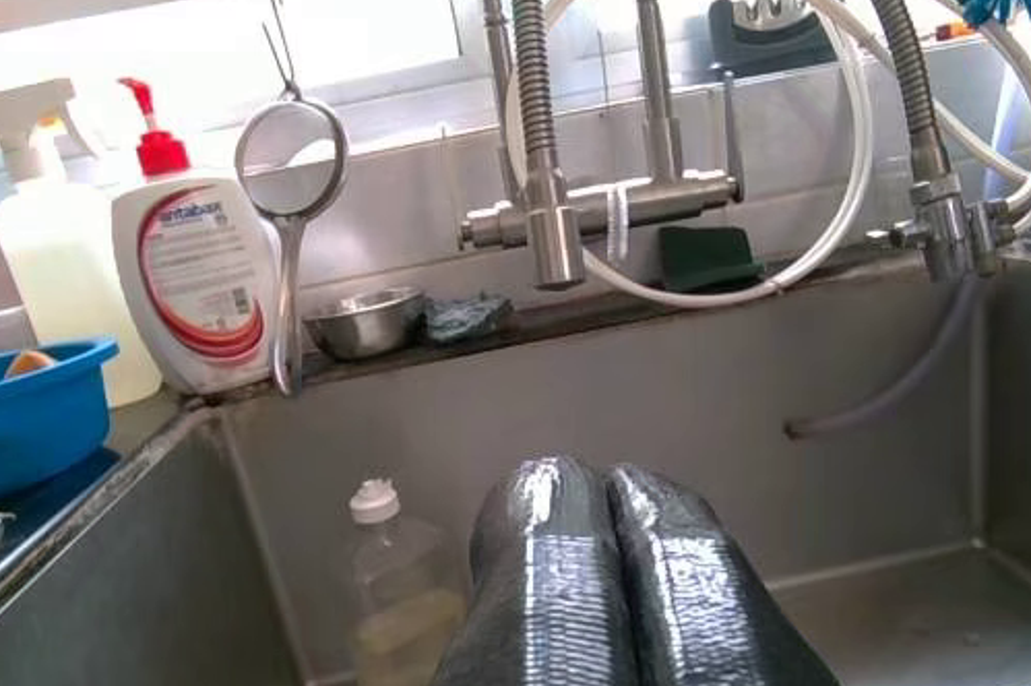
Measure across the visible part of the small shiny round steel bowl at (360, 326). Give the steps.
True size ≈ 7.4 cm
Endpoints: (312, 338), (421, 313)
Size in pixels = √((421 - 312)² + (338 - 313)²) = 112 px
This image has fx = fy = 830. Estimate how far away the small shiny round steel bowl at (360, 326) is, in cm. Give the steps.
Depth = focal length × true size / size in pixels = 830 × 7.4 / 112 = 54.8 cm
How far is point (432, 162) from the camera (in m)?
0.58
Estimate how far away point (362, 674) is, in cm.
53.5
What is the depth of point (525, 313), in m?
0.59
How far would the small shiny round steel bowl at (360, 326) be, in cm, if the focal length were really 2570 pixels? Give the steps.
Depth = focal length × true size / size in pixels = 2570 × 7.4 / 112 = 169.8 cm
